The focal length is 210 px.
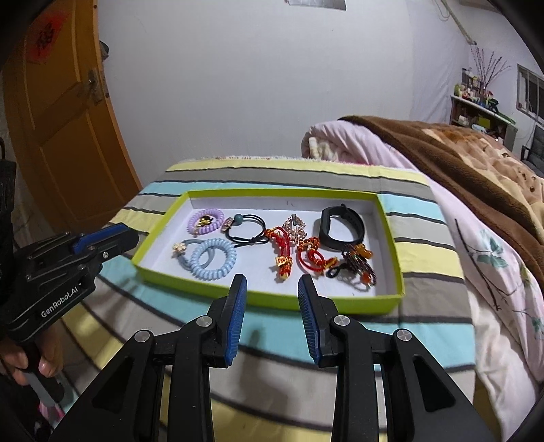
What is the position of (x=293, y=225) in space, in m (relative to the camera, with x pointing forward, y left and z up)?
(0.260, -0.026, -0.005)

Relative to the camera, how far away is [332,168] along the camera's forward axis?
0.37 metres

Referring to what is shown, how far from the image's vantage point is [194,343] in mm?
63

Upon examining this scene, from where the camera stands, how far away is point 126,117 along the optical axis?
0.96 m

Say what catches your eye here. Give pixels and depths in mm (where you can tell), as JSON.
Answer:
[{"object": "brown blanket", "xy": [460, 164]}, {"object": "pink quilt", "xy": [495, 259]}, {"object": "red knotted cord", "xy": [283, 252]}, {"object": "black hair tie", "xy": [247, 227]}, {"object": "black wristband", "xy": [341, 223], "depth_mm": 258}, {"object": "orange door", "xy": [61, 136]}]

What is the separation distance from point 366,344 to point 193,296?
18.6cm

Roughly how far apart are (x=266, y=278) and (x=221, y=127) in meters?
1.20

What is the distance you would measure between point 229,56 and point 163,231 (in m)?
1.16

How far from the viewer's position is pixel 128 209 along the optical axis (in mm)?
360

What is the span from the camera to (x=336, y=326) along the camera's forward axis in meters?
0.07

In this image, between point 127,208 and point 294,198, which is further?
point 127,208

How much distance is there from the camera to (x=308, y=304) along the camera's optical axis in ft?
0.31

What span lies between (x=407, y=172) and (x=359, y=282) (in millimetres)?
280

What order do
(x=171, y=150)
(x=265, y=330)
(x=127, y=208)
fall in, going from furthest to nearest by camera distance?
(x=171, y=150), (x=127, y=208), (x=265, y=330)

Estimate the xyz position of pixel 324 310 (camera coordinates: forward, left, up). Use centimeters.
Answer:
(8.6, -2.3, -4.0)

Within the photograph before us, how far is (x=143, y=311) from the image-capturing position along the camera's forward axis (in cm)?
18.7

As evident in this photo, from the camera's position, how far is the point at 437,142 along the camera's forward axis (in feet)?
1.55

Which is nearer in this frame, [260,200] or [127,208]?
[260,200]
